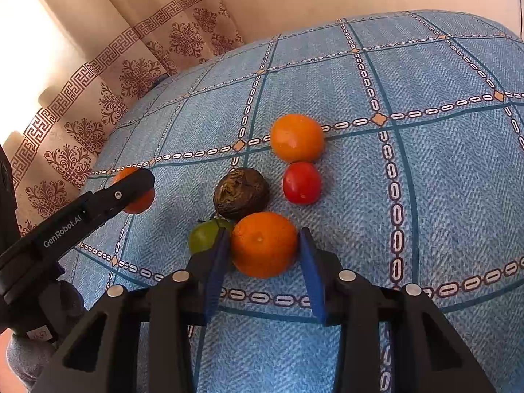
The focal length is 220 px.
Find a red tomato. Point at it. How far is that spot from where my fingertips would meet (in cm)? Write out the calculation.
Where the fingertips would meet: at (264, 240), depth ≈ 12.9 cm
Red tomato: at (301, 180), depth ≈ 13.4 cm
Forward = object depth − fingertip depth = 13.4 − 12.9 = 0.5 cm
Right of the fingertips ≈ 2.3 cm
Down from the fingertips ≈ -3.5 cm
Total distance = √(forward² + right² + down²) = √(0.5² + 2.3² + (-3.5)²) = 4.2 cm
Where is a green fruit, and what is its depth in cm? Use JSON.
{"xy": [202, 237], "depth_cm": 13.2}
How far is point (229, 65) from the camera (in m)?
0.342
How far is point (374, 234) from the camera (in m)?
0.115
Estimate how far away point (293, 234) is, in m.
0.115
